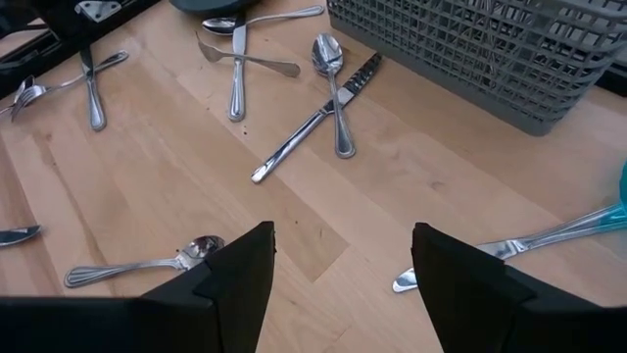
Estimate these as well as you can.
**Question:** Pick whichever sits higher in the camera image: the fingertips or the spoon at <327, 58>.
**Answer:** the spoon at <327, 58>

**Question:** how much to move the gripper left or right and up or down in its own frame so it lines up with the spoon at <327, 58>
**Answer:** right: 0.4 centimeters, then up: 5.7 centimeters

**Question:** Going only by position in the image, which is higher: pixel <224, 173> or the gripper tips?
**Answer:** pixel <224, 173>

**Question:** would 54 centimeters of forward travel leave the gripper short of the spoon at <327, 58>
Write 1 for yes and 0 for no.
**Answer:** 0

